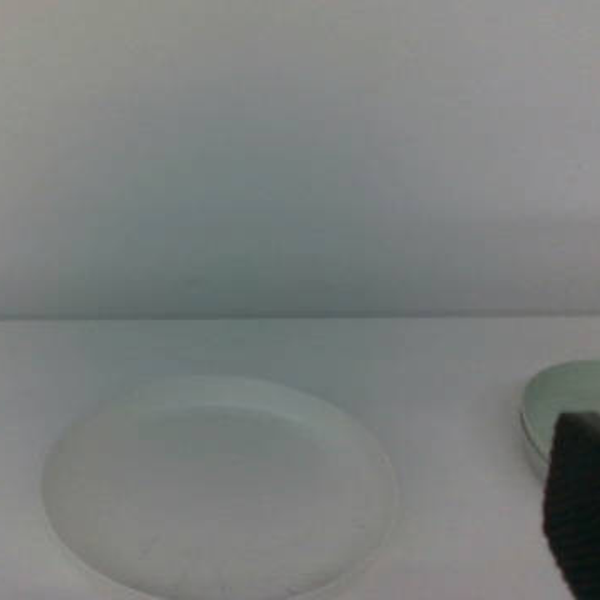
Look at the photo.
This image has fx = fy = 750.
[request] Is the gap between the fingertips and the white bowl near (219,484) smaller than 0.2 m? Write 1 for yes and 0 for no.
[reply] 0
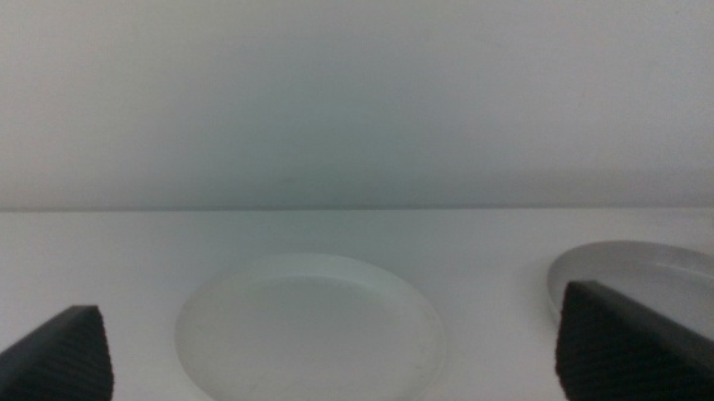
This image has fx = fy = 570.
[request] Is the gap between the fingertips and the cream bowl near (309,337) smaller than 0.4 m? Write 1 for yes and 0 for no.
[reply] 1
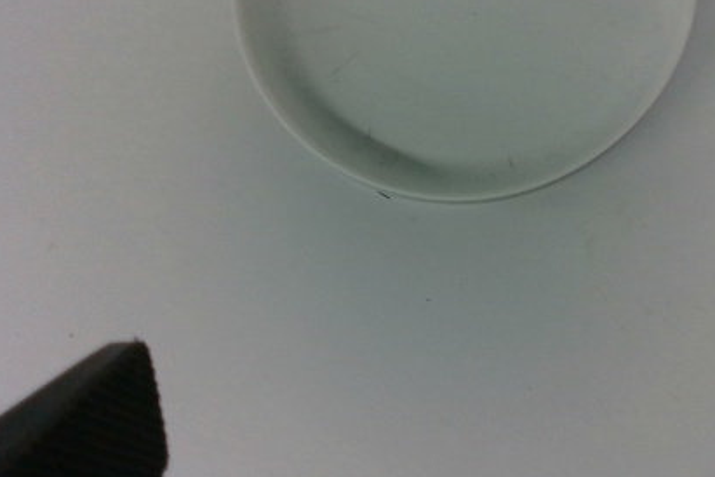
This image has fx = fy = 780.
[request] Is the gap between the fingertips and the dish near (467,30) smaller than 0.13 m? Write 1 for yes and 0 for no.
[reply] 0
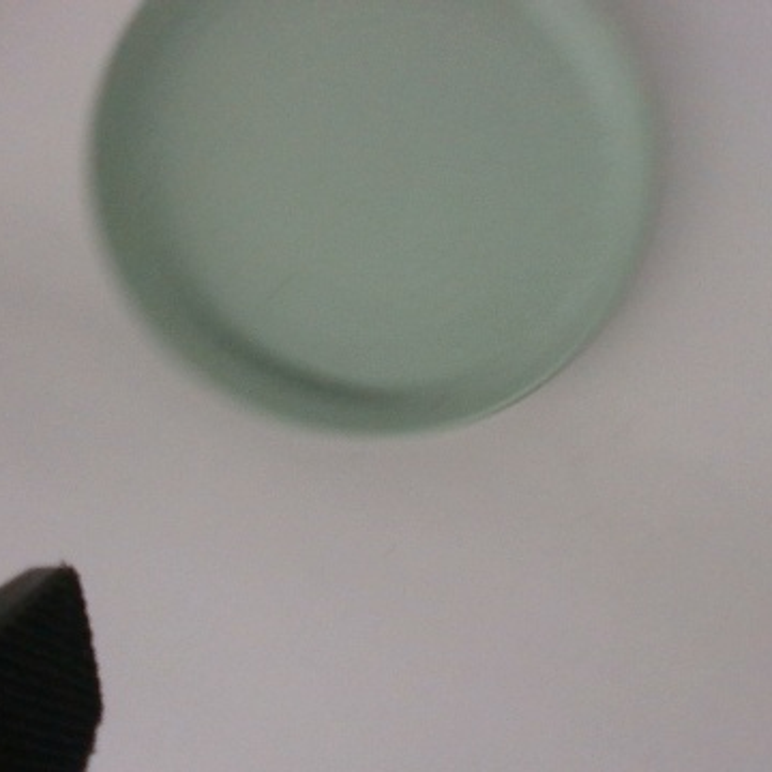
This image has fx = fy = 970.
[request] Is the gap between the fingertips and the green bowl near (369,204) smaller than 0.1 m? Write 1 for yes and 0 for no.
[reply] 0
